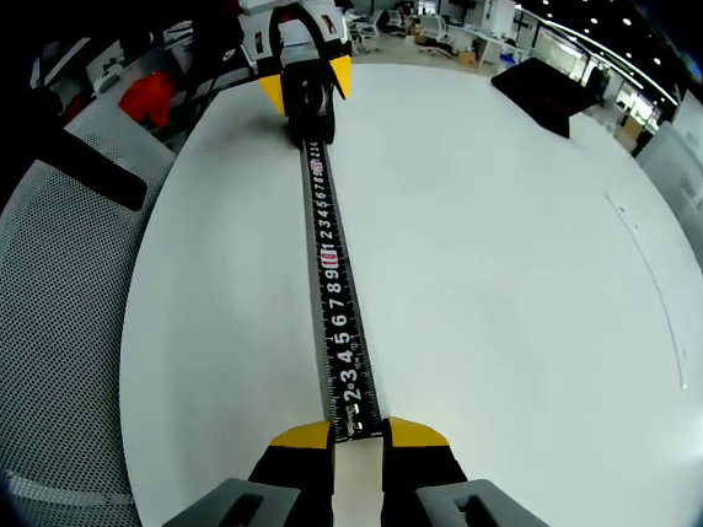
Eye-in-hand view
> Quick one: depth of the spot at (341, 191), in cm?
Close to 19.7 centimeters.
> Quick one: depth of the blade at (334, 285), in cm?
Close to 14.5 centimeters.
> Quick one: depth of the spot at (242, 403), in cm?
Close to 12.2 centimeters.
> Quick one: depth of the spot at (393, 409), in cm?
Close to 11.9 centimeters.
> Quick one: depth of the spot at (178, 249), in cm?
Close to 17.8 centimeters.
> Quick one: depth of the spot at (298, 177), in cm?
Close to 20.8 centimeters.
